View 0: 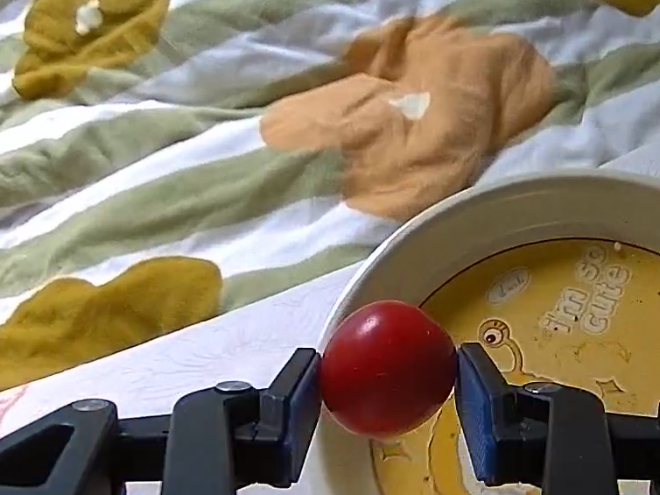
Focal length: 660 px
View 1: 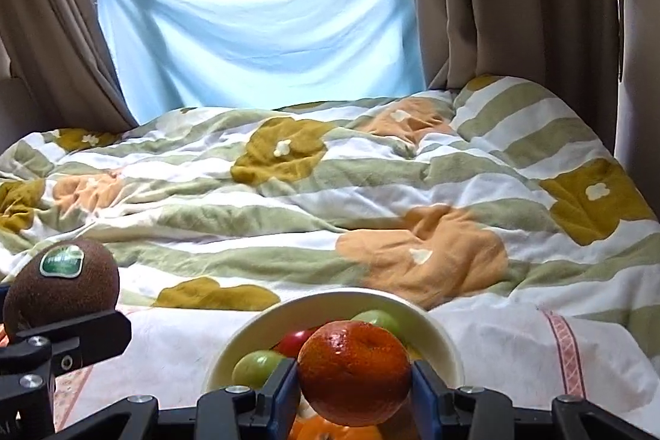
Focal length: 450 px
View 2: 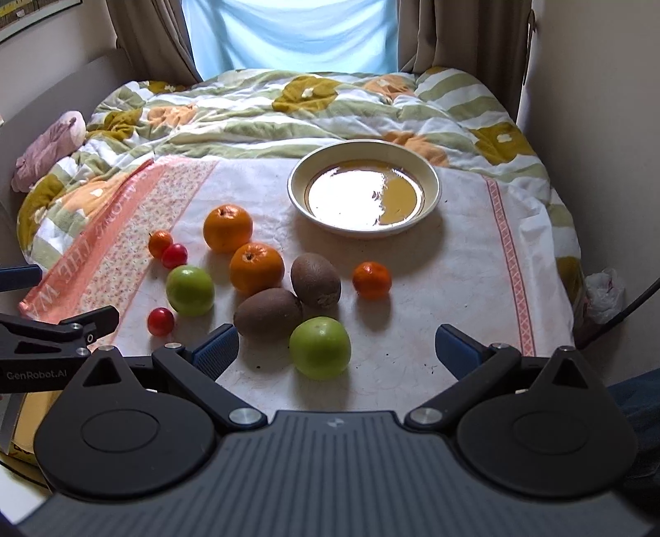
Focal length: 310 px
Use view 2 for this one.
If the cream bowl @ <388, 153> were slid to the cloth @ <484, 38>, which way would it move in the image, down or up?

up

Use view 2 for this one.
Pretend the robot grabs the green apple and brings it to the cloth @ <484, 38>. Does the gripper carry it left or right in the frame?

right

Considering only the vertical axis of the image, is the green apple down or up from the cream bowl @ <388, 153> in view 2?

down

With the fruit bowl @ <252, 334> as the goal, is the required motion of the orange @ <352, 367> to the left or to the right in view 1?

left

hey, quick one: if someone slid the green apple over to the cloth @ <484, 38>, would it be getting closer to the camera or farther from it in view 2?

farther

